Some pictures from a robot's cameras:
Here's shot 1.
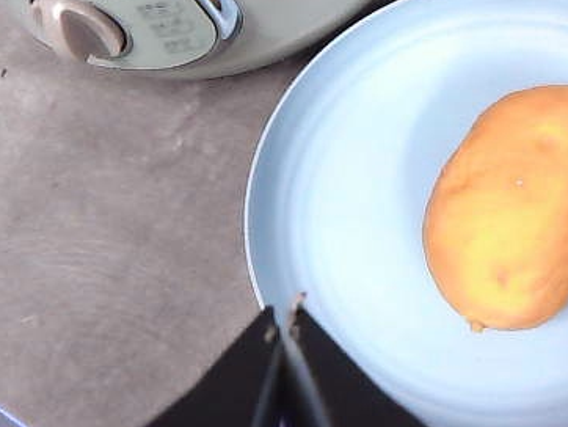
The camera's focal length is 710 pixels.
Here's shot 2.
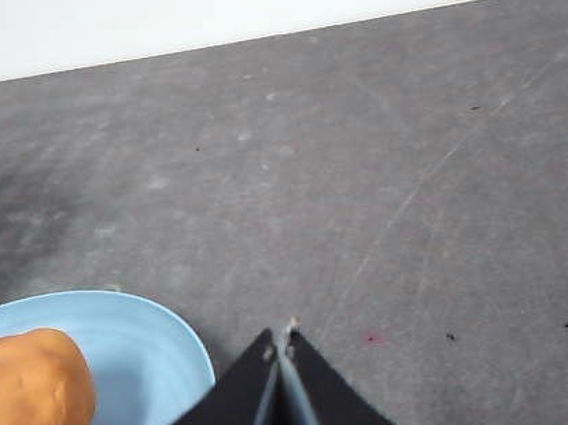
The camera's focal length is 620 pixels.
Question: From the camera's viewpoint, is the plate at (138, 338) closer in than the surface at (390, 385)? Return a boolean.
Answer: false

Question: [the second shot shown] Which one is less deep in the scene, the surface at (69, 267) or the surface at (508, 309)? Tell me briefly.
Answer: It's the surface at (508, 309).

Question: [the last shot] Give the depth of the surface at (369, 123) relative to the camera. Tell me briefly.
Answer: Somewhere near 492 mm.

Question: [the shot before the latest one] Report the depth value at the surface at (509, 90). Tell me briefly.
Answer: 307 mm or so.

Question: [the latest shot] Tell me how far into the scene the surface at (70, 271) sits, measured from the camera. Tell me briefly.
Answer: That's 393 mm.

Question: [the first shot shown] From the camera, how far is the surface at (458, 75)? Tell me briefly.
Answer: 316 mm.

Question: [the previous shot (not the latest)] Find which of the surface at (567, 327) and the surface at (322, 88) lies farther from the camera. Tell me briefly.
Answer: The farther one is the surface at (322, 88).

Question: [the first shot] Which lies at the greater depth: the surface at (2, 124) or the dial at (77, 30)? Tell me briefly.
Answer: The surface at (2, 124) lies farther out.

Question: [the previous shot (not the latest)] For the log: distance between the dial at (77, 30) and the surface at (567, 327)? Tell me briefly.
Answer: Somewhere around 225 mm.

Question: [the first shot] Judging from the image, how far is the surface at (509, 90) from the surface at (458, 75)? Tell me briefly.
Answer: Looks like 23 mm.

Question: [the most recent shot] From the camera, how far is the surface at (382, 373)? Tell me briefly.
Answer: Maybe 276 mm.

